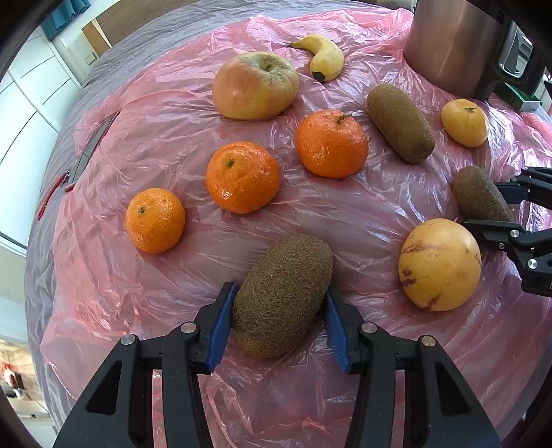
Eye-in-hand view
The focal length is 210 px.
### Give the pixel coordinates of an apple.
<255, 85>

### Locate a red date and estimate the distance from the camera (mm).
not found

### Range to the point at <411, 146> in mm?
115 mm

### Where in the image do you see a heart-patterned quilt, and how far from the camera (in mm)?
heart-patterned quilt not visible

